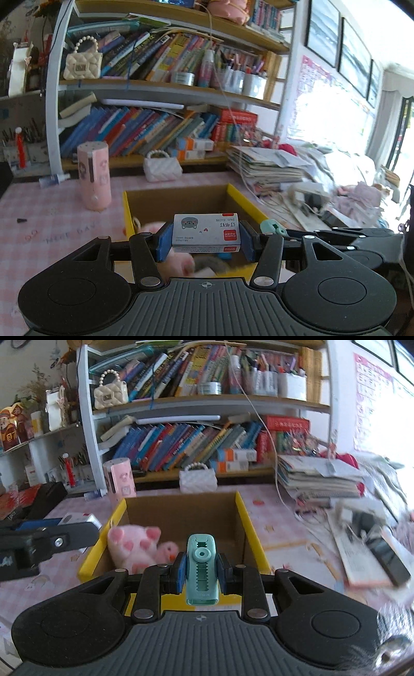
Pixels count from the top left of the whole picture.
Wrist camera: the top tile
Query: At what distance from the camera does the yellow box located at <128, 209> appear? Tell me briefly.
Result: Depth: 29.3cm.
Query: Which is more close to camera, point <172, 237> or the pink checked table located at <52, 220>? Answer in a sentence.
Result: That's point <172, 237>.
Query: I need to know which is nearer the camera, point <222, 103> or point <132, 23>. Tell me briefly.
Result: point <132, 23>
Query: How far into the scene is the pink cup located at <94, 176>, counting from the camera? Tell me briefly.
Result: Close to 40.4cm.
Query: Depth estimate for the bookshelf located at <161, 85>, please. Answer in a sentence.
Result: The camera is 58.2cm from the bookshelf located at <161, 85>.
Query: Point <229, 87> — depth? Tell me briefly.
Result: About 68.4cm.
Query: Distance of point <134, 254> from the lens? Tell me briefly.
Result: Approximately 7.7cm.
